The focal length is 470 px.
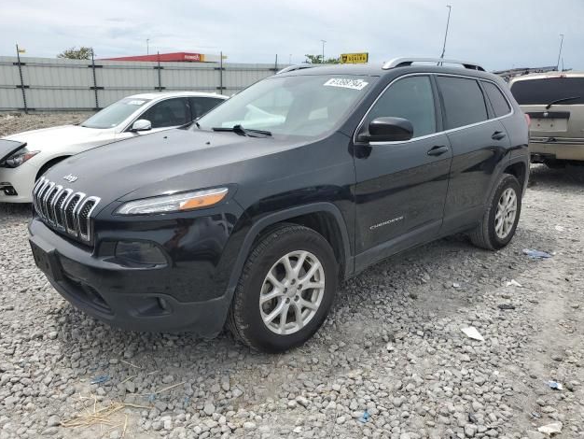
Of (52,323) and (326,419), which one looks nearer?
(326,419)

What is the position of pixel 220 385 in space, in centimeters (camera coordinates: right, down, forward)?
(-40, 93, 266)

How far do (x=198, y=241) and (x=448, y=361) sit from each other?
172cm

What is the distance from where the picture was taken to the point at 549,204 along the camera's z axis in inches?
276

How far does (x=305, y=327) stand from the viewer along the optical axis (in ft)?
9.68

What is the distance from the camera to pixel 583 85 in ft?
25.0

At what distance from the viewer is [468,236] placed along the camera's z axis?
4.80 meters

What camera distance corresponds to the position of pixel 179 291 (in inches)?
96.1

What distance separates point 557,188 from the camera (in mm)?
8120

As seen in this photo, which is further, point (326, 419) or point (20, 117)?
point (20, 117)

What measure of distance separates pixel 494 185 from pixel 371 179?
1931mm

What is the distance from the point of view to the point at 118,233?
2376 mm

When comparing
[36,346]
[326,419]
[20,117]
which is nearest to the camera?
[326,419]

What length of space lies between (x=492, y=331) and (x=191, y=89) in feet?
66.2

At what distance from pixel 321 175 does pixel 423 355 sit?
130cm

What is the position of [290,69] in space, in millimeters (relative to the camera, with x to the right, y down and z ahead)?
(-13, -1341, 4239)

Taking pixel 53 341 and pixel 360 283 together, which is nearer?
pixel 53 341

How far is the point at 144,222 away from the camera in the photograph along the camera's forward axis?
7.75ft

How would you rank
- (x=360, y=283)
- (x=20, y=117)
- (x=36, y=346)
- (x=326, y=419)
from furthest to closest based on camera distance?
(x=20, y=117), (x=360, y=283), (x=36, y=346), (x=326, y=419)

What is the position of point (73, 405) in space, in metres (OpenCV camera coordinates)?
(-1.15, 0.98, 2.48)

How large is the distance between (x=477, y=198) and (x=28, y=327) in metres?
3.76

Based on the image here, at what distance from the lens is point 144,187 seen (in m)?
2.49

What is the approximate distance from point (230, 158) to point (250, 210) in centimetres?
39
